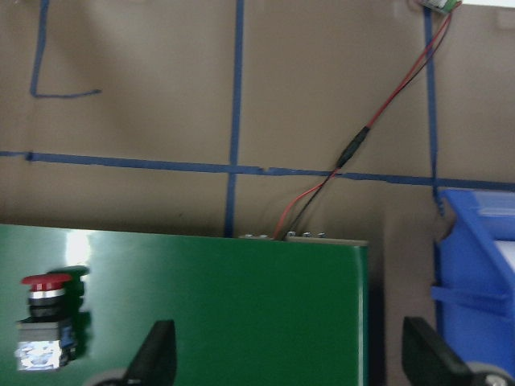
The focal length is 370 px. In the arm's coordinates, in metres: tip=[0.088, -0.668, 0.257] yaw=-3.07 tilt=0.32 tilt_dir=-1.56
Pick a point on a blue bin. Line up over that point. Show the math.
Blue bin: at (475, 293)
Where the gripper would land: (270, 301)
Offset right in the image ≈ 0.185 m
Offset up in the image ≈ 0.006 m
Image right, in the arm's axes = (cos(yaw), sin(yaw)) = (cos(-3.07), sin(-3.07)) = (-0.997, -0.072)
Image up, in the arm's axes = (-sin(yaw), cos(yaw)) = (0.072, -0.997)
Move = offset right × image right + offset up × image up = 0.185 × (-0.997, -0.072) + 0.006 × (0.072, -0.997) = (-0.184, -0.019) m
Target = tip + move = (0.088, -0.668) + (-0.184, -0.019) = (-0.096, -0.687) m
Length of the move = √((-0.184)² + (-0.019)²) = 0.185 m
Lined up already (within 0.02 m)? 0.185 ≥ 0.02, so no
